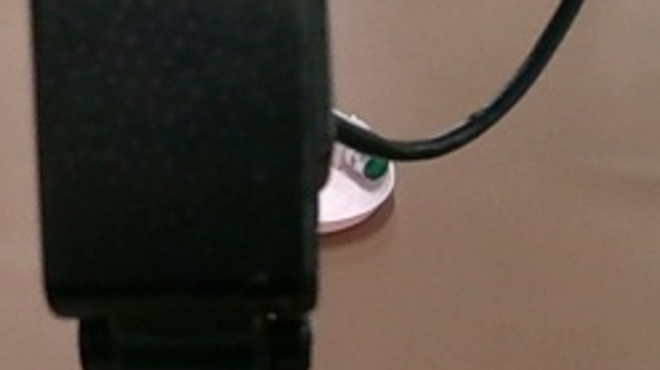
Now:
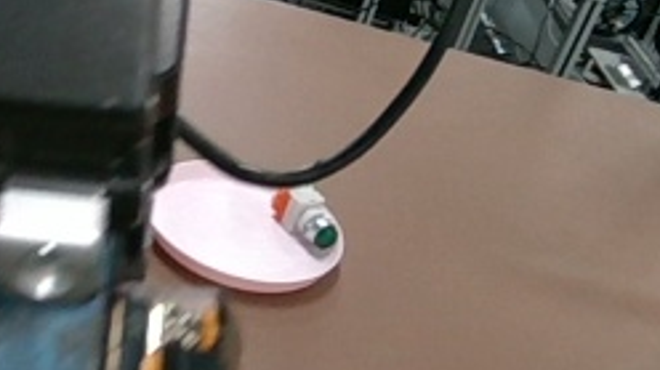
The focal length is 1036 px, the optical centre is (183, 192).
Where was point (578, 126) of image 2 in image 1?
[640, 14]
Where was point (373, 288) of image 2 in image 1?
[432, 214]
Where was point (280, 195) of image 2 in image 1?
hidden
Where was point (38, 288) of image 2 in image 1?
moved
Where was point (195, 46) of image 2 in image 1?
out of view
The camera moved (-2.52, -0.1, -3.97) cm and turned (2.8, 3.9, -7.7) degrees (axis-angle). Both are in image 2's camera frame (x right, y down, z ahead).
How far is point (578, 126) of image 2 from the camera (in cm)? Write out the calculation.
Same point in image 1: (640, 14)
Lens distortion: small
Without the rotation = (640, 14) rotated by (-2.8, -3.9, 7.7) degrees = (571, 126)
Disparity in x = 571 - 578 = -7 px, too small to triangulate
Depth by eye ≈ 132.4 cm
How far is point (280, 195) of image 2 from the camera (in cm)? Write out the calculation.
Same point in image 1: hidden, so can't triangulate
Depth by eye ≈ 95.5 cm
